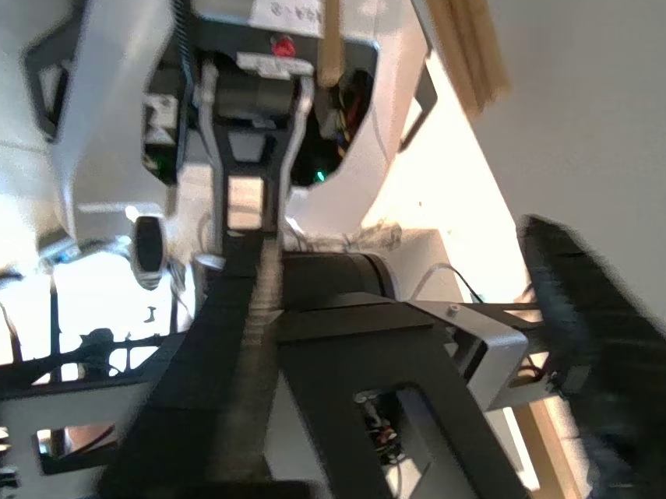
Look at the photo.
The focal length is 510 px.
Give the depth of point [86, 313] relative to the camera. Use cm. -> 164.0cm, roughly.
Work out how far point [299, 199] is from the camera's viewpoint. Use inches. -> Estimated at 38.1in.
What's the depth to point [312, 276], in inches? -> Its depth is about 20.8in.
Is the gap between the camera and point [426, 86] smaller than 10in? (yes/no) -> no
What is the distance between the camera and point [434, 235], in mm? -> Around 1725mm.
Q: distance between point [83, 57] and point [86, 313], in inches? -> Around 46.6in.
